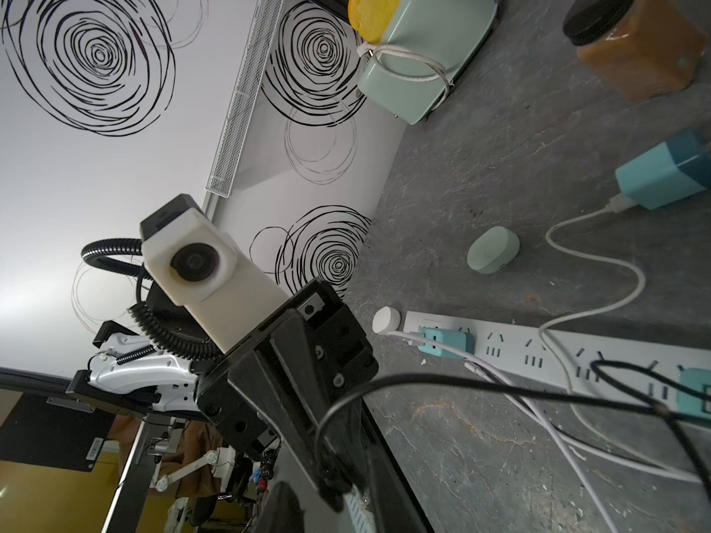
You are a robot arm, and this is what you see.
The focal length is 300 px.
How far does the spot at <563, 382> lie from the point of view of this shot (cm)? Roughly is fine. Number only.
28
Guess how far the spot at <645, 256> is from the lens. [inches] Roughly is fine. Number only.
11
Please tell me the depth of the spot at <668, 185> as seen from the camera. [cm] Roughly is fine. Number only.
26
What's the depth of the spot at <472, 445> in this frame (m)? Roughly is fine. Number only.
0.32
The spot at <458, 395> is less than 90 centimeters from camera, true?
yep
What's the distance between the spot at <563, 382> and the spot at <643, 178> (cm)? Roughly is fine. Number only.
18
